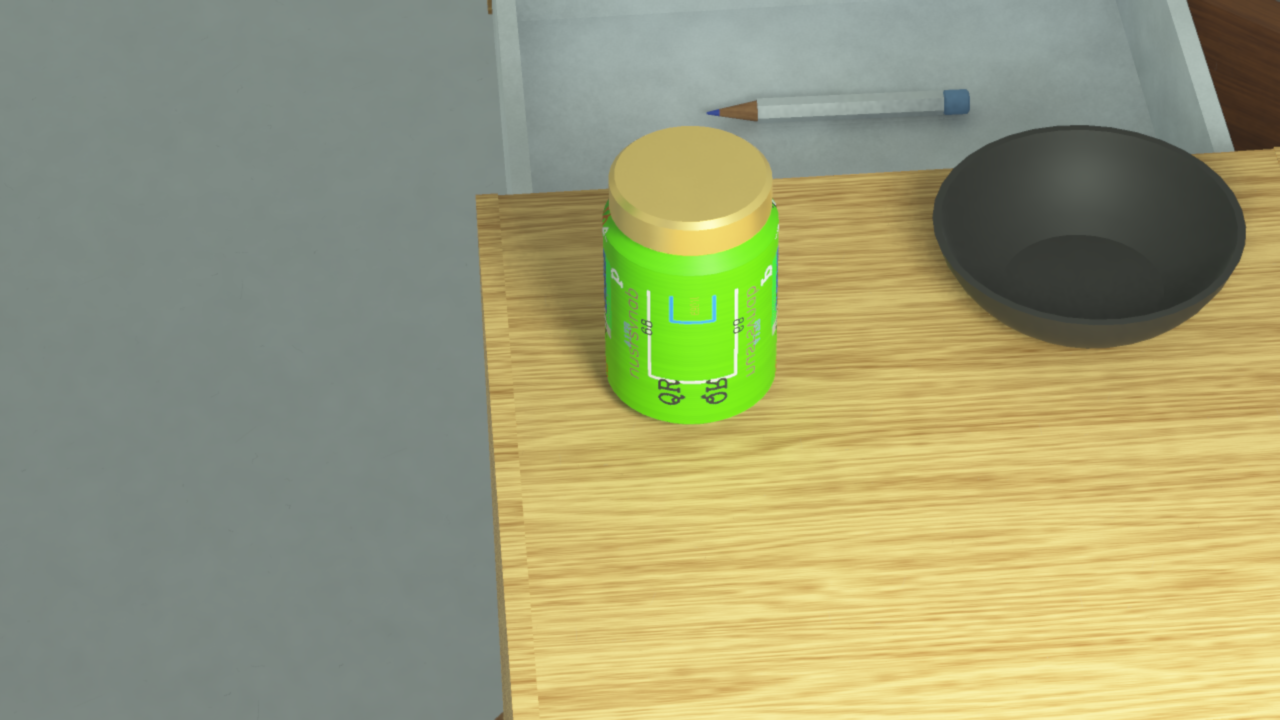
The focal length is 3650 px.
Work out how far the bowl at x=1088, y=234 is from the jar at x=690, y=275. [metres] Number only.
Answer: 0.19
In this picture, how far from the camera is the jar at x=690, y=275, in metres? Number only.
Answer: 1.24
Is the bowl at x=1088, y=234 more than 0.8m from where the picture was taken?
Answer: yep
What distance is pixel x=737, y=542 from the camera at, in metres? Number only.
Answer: 1.25
